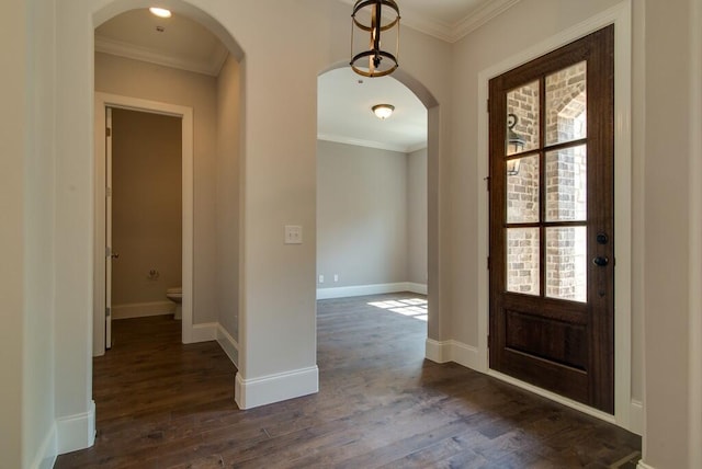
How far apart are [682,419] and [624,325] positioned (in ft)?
2.32

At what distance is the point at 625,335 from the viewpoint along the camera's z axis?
2.11 metres

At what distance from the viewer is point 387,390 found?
8.63ft

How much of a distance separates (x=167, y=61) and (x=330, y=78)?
67.9 inches

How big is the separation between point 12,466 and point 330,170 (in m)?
5.73

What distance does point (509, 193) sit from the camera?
9.28 feet

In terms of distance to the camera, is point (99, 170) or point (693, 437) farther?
point (99, 170)

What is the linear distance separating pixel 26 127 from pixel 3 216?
1.24 ft

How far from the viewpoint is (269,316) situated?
2.43 meters

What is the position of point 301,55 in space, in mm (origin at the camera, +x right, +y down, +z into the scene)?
(-361, -1297, 2551)

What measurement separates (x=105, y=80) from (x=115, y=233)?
2306mm

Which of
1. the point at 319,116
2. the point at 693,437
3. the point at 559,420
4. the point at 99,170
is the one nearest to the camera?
the point at 693,437

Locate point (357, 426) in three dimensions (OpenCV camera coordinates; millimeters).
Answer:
(36, 1161, 2127)

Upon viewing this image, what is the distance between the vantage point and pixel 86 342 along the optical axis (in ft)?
6.38

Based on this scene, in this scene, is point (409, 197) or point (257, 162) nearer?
point (257, 162)

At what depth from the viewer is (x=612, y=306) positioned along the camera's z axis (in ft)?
7.13

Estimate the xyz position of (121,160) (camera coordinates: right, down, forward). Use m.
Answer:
(-3.24, -1.04, 4.97)

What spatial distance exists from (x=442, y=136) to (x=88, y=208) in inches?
109

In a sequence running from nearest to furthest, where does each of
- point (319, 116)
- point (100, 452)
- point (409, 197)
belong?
point (100, 452) → point (319, 116) → point (409, 197)

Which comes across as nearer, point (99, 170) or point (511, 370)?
point (511, 370)

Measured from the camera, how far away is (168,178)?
5.25 metres

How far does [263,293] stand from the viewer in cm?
241

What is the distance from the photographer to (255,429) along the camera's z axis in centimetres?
209
